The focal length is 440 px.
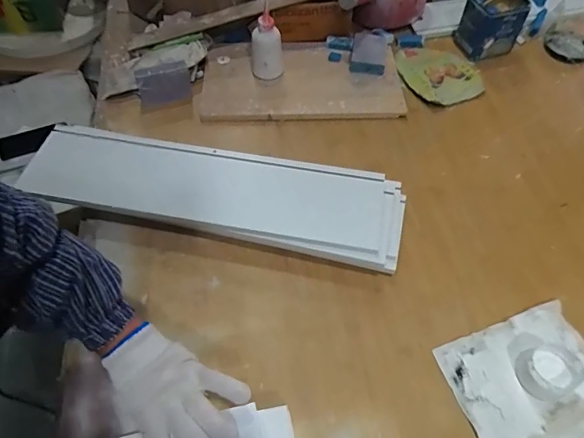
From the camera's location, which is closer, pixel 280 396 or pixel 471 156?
pixel 280 396

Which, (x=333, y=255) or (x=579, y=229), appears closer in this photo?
(x=333, y=255)

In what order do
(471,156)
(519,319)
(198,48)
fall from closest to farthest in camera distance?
(519,319), (471,156), (198,48)

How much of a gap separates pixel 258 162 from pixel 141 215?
0.20 metres

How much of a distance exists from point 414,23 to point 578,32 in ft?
1.23

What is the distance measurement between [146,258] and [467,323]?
0.49 meters

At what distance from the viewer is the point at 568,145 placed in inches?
32.89

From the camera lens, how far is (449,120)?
34.85 inches

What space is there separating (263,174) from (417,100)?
39.9cm

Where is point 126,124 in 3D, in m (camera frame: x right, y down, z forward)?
(-0.328, -0.188, 0.879)

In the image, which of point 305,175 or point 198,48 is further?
point 198,48

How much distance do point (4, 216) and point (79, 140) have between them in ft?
1.41

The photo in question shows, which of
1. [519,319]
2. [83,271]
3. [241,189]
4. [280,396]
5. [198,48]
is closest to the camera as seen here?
[83,271]

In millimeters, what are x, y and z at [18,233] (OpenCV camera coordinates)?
(-234, 12, 381)

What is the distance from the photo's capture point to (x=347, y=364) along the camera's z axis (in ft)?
1.97

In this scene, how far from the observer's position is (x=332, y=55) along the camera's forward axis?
37.30 inches

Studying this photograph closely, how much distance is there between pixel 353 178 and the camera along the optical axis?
0.70 metres

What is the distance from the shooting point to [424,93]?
91.7 centimetres

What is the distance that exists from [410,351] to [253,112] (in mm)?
527

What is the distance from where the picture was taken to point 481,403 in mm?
567

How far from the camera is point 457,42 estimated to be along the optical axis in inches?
39.62

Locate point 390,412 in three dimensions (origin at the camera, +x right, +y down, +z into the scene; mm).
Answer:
(125, 247, 567)

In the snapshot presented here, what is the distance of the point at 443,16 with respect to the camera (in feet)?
3.45
